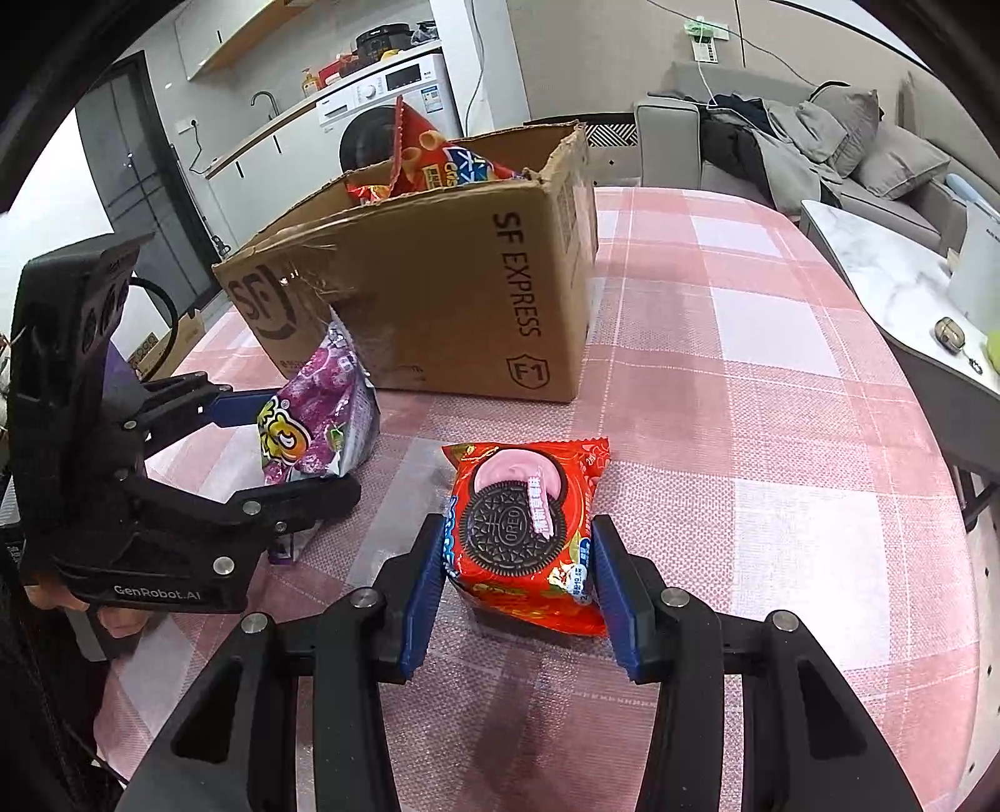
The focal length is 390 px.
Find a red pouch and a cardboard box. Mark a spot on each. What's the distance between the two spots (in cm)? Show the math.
Red pouch: pixel (519, 508), depth ≈ 11.1 cm
Cardboard box: pixel (460, 288), depth ≈ 15.6 cm
Gap across the image ≈ 8.8 cm
Depth gap = 15.6 − 11.1 = 4.5 cm
Distance = √(gap across the image² + depth gap²) = √(8.8² + 4.5²) = 9.9 cm
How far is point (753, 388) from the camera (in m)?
0.187
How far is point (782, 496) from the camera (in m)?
0.145
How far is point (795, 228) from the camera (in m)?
0.322
